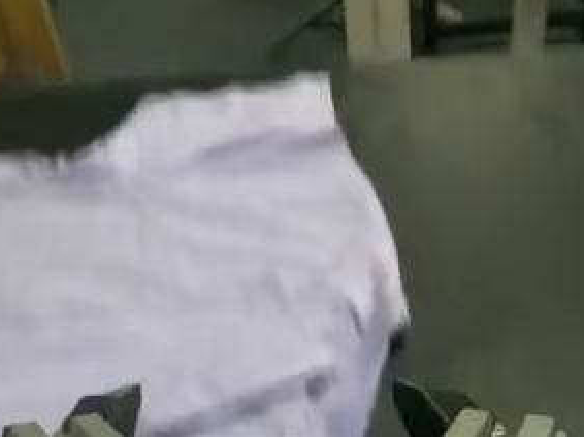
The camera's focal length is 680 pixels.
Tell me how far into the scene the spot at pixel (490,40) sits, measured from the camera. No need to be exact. Approximately 96 in.
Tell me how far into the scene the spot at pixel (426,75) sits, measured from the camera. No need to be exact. Approximately 21 in.
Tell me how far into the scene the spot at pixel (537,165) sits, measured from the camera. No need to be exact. Approximately 17 in.
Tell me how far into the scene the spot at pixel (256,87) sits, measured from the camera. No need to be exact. Approximately 21 in.
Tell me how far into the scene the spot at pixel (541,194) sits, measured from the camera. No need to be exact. Approximately 16 in.
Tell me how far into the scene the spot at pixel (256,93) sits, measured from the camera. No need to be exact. Approximately 21 in.
